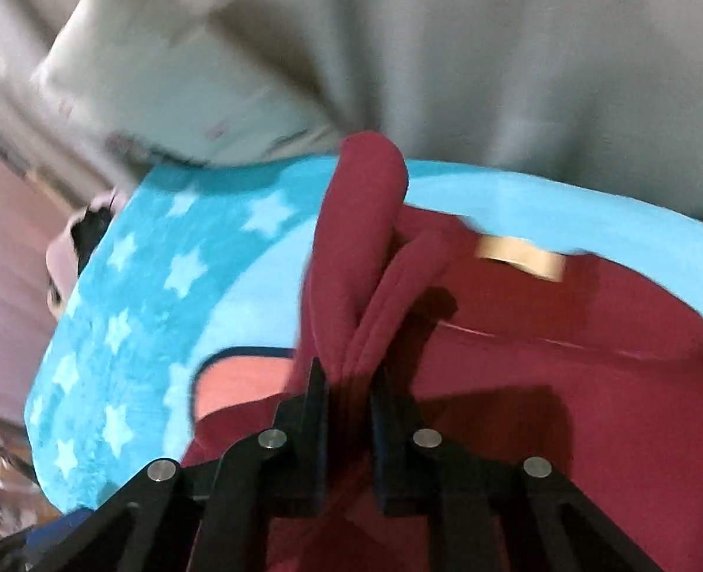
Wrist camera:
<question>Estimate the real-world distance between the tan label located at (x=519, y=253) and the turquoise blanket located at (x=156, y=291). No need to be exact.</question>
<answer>13 in.</answer>
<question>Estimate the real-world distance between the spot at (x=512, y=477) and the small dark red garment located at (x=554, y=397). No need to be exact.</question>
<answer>3 in.</answer>
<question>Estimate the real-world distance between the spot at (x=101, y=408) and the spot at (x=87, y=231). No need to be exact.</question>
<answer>34 in.</answer>
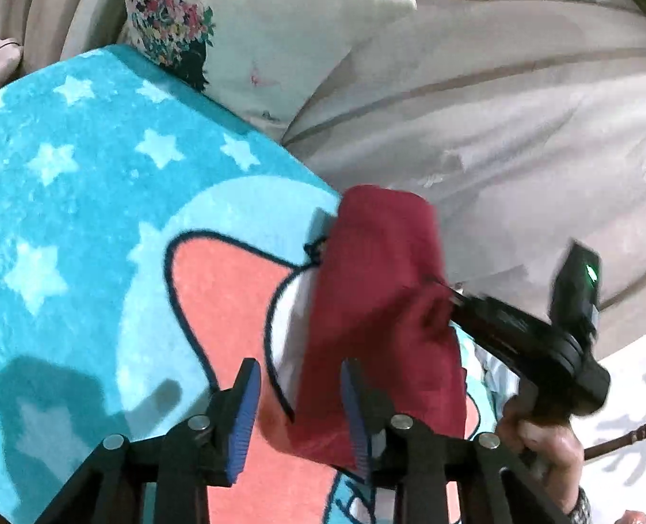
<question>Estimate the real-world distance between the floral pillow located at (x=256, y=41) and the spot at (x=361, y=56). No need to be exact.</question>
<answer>6 in.</answer>
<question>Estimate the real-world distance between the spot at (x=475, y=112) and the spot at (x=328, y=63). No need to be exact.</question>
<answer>8 in.</answer>
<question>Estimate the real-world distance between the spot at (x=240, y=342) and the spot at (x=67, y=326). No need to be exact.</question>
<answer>5 in.</answer>
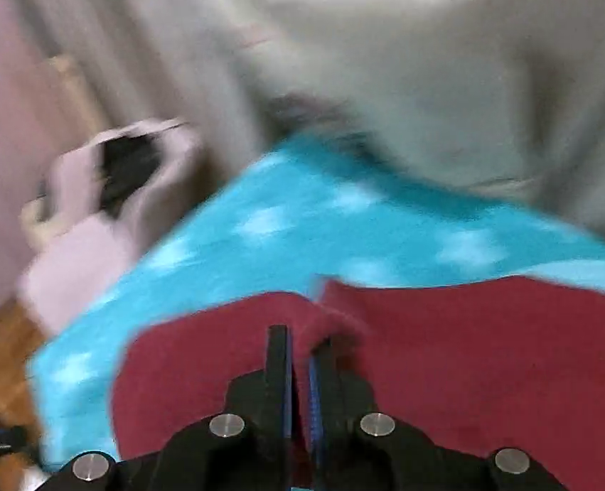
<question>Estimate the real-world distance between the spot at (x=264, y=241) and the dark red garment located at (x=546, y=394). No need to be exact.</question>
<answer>12 in.</answer>
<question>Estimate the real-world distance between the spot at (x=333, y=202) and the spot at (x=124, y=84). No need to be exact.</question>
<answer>35 in.</answer>
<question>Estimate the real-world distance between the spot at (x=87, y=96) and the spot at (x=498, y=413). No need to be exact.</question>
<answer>56 in.</answer>
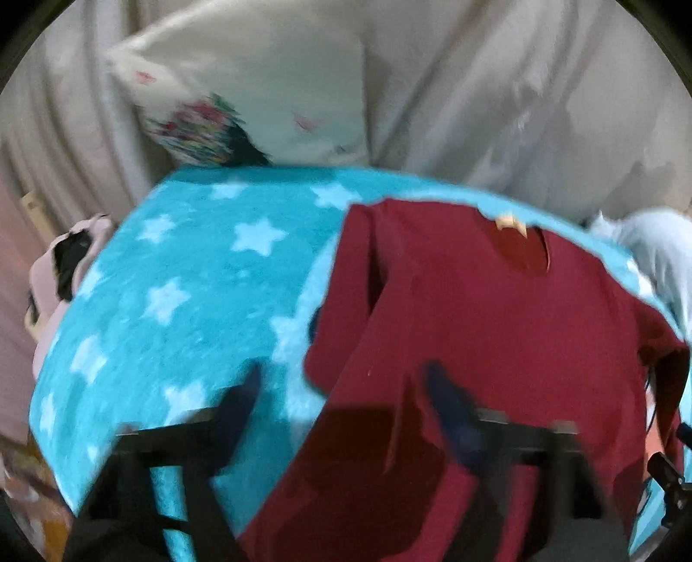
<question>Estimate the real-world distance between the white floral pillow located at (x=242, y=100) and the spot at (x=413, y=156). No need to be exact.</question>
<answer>10 in.</answer>
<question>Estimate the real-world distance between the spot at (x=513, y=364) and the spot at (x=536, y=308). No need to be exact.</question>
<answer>3 in.</answer>
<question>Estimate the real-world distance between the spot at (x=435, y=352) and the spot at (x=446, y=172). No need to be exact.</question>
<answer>12 in.</answer>
